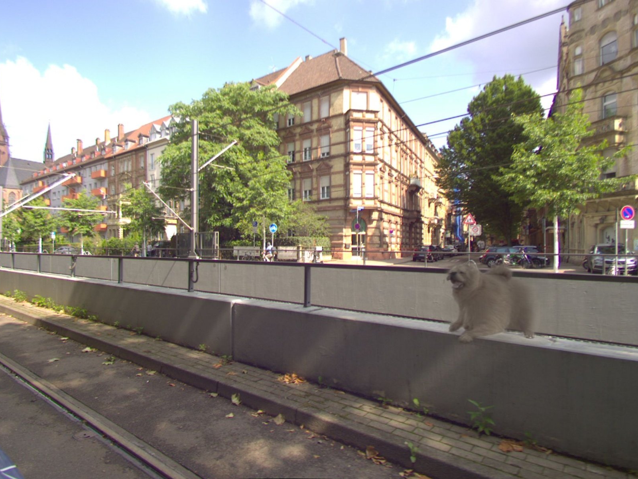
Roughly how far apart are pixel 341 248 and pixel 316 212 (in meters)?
4.27

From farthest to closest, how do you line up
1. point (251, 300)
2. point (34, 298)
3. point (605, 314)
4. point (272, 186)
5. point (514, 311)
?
1. point (272, 186)
2. point (251, 300)
3. point (514, 311)
4. point (605, 314)
5. point (34, 298)

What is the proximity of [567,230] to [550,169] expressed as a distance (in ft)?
65.7

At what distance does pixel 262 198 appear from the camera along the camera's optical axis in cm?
2819

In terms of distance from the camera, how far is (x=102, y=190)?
212 ft

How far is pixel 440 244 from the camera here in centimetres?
7356

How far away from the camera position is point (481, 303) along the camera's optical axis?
34.6 ft

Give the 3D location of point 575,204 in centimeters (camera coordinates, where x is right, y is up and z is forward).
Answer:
(1045, 141, 1713)

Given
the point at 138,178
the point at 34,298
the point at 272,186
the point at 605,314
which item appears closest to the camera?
the point at 34,298

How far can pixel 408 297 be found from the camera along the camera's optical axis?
11.7 metres

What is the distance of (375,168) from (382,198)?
15.0 feet

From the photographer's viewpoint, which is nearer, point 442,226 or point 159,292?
point 159,292

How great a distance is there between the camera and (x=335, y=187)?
36217mm

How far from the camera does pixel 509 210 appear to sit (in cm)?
4322

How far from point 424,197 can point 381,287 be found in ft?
159

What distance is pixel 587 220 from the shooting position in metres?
26.7

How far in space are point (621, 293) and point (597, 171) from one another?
987 centimetres

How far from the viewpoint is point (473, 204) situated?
1585 inches

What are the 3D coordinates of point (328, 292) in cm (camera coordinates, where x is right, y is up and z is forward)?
(30, -172, 1333)

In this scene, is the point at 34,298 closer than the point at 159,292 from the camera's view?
Yes

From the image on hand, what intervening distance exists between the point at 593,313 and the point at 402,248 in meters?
37.1

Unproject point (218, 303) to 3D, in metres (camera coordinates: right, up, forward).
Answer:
(-4.32, -2.65, 16.79)

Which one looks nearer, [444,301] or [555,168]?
[444,301]
